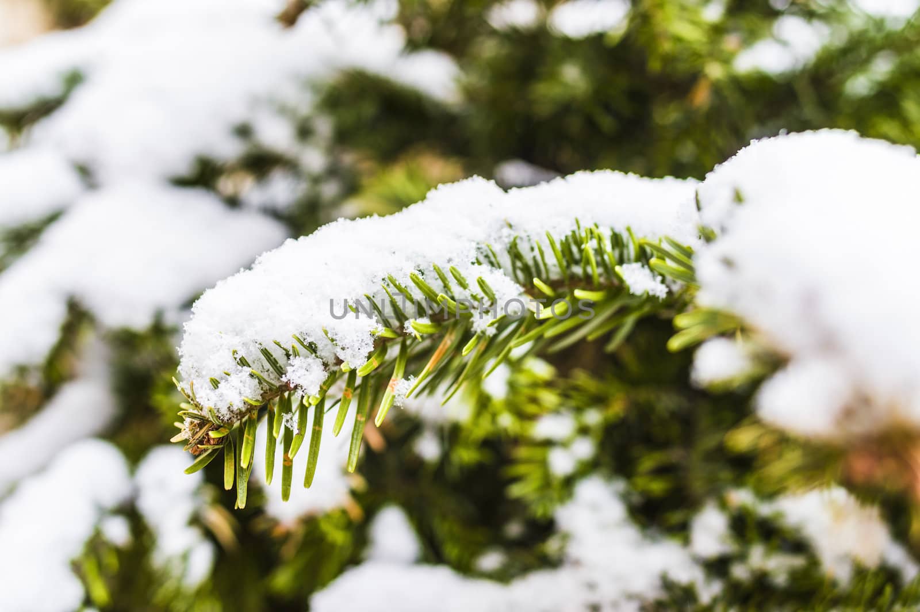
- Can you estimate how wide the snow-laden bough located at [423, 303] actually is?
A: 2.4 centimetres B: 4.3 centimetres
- B
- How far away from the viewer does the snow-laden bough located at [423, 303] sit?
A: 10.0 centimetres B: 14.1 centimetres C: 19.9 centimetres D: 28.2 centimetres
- B
